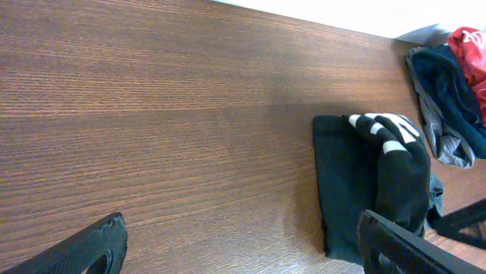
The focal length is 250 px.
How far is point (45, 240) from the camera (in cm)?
17.6
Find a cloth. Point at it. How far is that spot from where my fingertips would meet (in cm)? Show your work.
Where the fingertips would meet: at (241, 225), depth: about 9.5 cm
Cloth: at (452, 152), depth: about 49.3 cm
Ahead = object depth - fingertip depth = 49.3 - 9.5 = 39.8 cm
Right of the fingertips: about 42.4 cm
Down from the fingertips: about -0.3 cm
Total distance = sqrt(ahead^2 + right^2 + down^2) = sqrt(39.8^2 + 42.4^2 + (-0.3)^2) = 58.2 cm
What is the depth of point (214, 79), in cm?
28.7
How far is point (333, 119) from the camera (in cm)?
36.7
